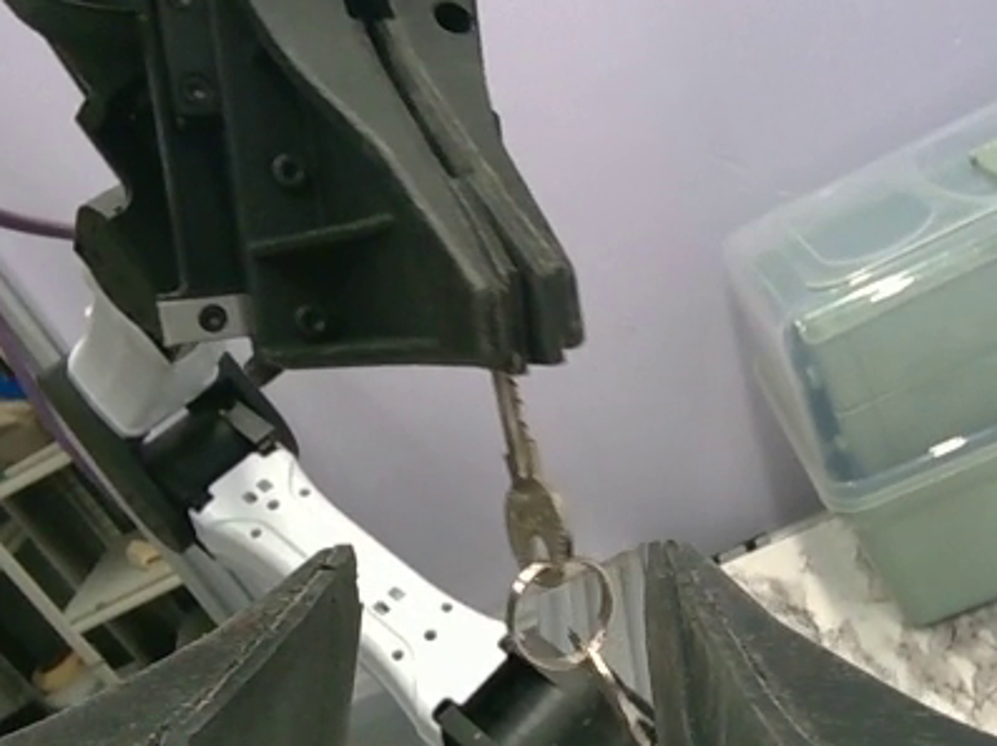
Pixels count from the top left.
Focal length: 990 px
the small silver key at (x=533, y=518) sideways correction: 0.4 centimetres right.
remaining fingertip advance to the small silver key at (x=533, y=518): 0.7 centimetres.
